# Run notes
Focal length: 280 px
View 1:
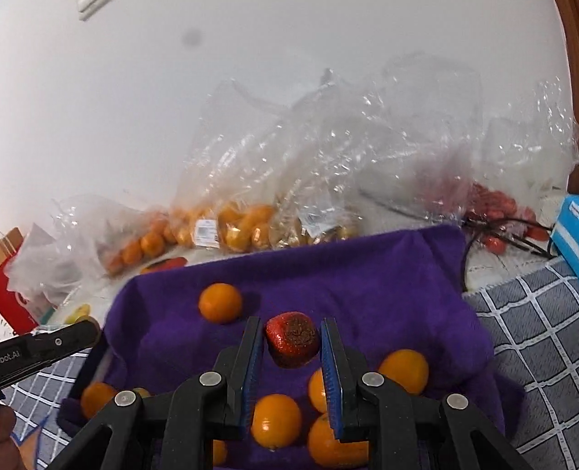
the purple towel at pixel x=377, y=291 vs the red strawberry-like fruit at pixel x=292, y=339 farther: the purple towel
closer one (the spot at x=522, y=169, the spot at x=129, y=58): the spot at x=522, y=169
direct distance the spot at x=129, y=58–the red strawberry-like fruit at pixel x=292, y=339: 19.4 inches
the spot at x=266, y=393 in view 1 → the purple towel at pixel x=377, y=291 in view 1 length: 5.1 inches
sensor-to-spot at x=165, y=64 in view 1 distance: 13.7 inches
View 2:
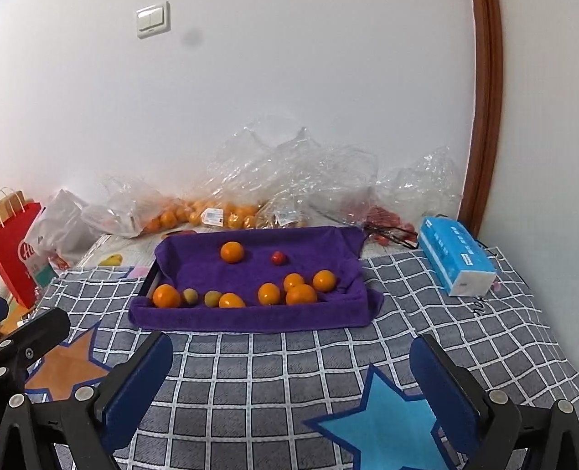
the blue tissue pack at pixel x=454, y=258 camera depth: 14.9 inches
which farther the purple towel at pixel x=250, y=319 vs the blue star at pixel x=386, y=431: the purple towel
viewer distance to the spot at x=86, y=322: 13.9 inches
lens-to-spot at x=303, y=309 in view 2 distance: 13.8 inches
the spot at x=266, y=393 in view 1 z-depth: 7.1 inches
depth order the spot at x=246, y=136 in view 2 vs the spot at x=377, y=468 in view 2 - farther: the spot at x=246, y=136 in view 2
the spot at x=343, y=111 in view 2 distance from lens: 23.0 inches
